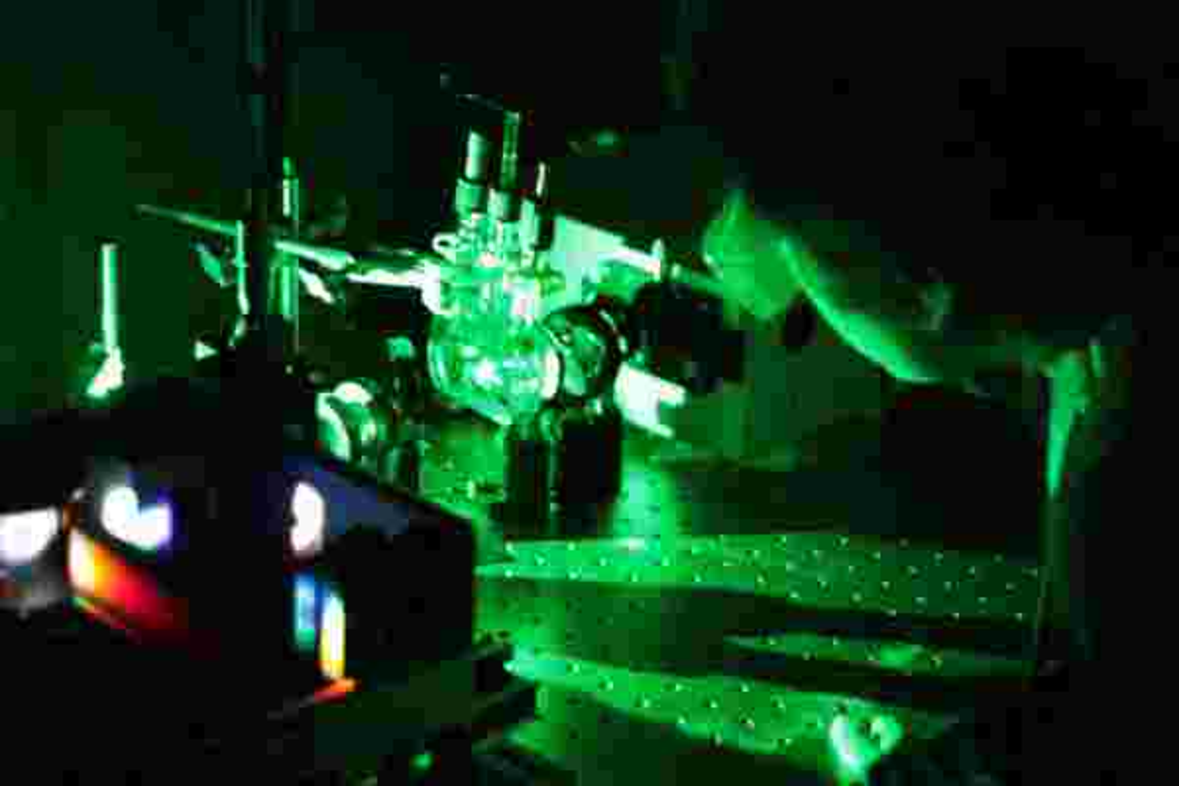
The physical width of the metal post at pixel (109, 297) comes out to 1.4 cm.
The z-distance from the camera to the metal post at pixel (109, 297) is 200.2 cm.
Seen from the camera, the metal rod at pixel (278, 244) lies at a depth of 193.2 cm.
